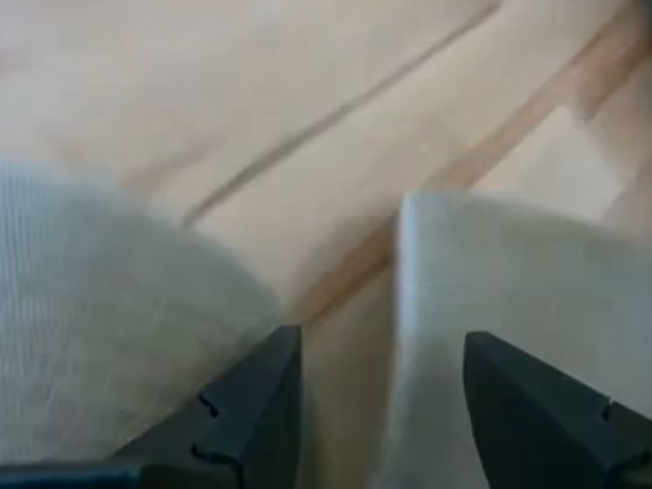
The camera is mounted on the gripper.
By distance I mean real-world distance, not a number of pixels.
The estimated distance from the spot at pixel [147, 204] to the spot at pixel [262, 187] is 3 centimeters.
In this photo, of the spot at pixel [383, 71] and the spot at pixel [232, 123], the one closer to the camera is the spot at pixel [232, 123].
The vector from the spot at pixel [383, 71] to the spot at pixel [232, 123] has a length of 6 centimeters.
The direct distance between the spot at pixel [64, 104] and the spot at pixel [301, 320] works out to 9 centimeters.
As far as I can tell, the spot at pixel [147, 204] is 15 centimeters from the camera.
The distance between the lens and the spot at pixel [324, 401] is 16 centimeters.
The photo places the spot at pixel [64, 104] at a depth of 15 centimeters.
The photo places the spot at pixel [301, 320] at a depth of 17 centimeters.
